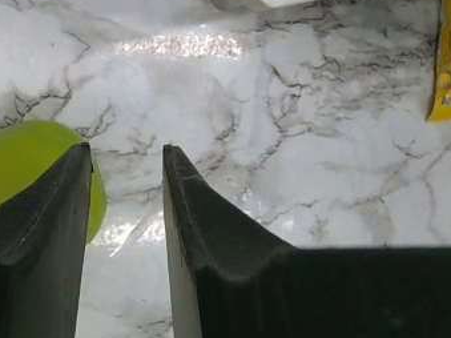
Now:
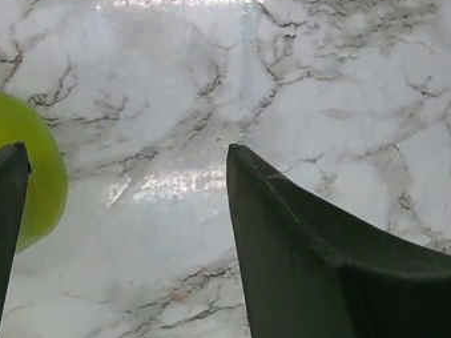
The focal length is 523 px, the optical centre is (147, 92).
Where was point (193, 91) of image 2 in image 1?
[211, 135]
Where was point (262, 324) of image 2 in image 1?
on the gripper
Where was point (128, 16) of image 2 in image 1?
[162, 67]
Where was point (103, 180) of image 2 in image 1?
[128, 206]
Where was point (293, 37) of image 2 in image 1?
[298, 97]
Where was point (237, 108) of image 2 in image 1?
[247, 153]
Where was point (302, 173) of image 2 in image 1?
[298, 216]
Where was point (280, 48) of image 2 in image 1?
[286, 105]
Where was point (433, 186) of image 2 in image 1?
[412, 238]
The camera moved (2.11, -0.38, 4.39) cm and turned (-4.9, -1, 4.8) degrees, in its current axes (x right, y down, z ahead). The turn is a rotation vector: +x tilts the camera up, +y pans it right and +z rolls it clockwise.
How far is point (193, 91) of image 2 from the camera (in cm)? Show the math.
In image 1: (211, 135)
Lens distortion: small
Corrected for the turn = (211, 135) rotated by (4.9, 1, -4.8) degrees = (222, 84)
Shift in x = 222 − 193 = 29 px
Pixels from centre = 222 − 147 = 75 px
Depth = (focal length × move right − pixels from centre × move ahead) / shift = (523 × 2.11 − 75 × 4.39) / 29 = (1103.53 − 329.25) / 29 = 774.28 / 29 = 26.7 cm
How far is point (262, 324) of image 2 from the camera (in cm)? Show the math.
In image 1: it moves with the camera, so can't triangulate
Estimated depth ≈ 10.9 cm
